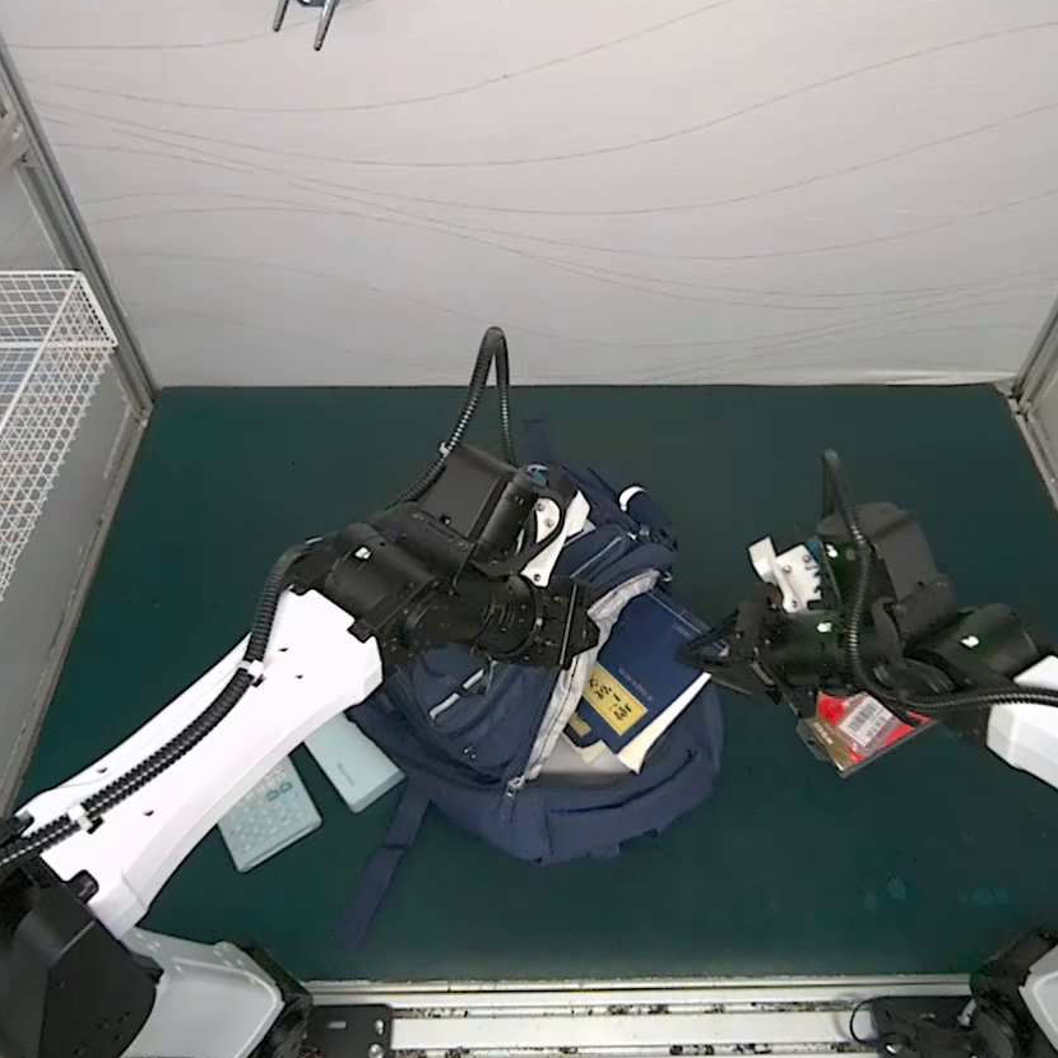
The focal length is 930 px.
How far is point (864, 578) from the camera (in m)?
0.62
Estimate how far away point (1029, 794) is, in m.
0.56
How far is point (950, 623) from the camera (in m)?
0.63
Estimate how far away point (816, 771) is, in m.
0.91
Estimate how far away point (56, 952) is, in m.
0.39
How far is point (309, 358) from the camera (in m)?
1.22
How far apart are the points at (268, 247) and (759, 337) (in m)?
0.62
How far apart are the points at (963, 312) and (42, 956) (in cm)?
115.7
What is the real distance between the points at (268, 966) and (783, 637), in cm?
44.0
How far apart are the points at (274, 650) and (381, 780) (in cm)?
43.5
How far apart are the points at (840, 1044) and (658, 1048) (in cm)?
15.2
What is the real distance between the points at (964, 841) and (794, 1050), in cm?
25.2
